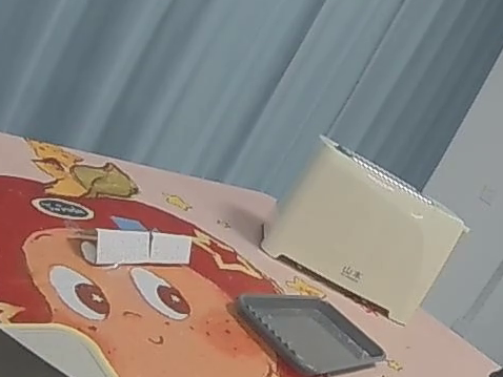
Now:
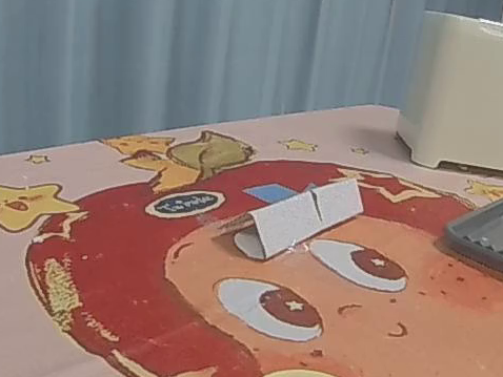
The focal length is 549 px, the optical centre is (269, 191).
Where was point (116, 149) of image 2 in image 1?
[34, 150]
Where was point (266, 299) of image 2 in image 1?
[80, 287]
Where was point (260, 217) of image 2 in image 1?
[103, 236]
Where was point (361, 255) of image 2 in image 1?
[165, 289]
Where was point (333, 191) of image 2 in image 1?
[170, 240]
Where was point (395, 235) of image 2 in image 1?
[201, 287]
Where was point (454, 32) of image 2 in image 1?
[326, 161]
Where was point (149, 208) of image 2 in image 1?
[35, 201]
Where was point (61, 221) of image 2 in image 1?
out of view
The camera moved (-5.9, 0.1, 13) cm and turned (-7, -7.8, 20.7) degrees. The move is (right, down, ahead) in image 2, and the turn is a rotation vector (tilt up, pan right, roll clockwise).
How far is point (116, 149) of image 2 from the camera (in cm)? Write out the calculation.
Match in image 1: (34, 150)
Lens distortion: too large to triangulate
Depth ≈ 48.2 cm
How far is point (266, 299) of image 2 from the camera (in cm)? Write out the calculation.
Match in image 1: (80, 287)
Lens distortion: too large to triangulate
Depth ≈ 28.0 cm
